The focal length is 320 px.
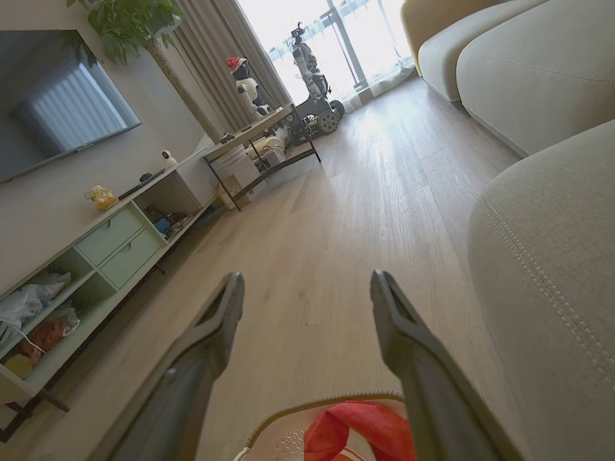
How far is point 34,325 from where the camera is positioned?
129.4 centimetres

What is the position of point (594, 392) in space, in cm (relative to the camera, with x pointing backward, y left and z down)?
(-19.6, -18.0, 10.2)

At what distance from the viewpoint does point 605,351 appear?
20.0 centimetres

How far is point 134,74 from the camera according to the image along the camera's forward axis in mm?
2851

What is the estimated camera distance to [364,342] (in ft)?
2.51

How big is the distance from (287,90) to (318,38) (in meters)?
0.65

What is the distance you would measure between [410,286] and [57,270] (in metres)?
1.64

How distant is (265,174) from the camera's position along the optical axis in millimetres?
2553

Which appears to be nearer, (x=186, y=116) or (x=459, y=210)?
(x=459, y=210)

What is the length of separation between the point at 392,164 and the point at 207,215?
184.6 cm

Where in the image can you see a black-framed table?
(248, 132)

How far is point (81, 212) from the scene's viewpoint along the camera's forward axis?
1.94 metres

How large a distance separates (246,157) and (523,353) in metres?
2.47

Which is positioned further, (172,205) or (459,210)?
(172,205)

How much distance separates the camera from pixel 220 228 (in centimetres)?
235.2

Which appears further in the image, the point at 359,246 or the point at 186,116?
the point at 186,116

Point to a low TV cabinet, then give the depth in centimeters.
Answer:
(88, 269), 151.8 centimeters

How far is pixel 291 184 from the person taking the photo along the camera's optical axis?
2330 millimetres

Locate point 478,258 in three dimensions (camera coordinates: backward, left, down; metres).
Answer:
(-0.379, -0.203, 0.034)
